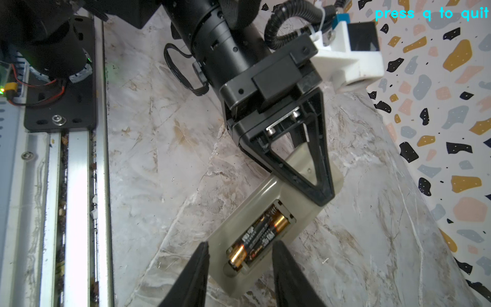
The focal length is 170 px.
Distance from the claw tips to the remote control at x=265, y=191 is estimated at 0.05 m.
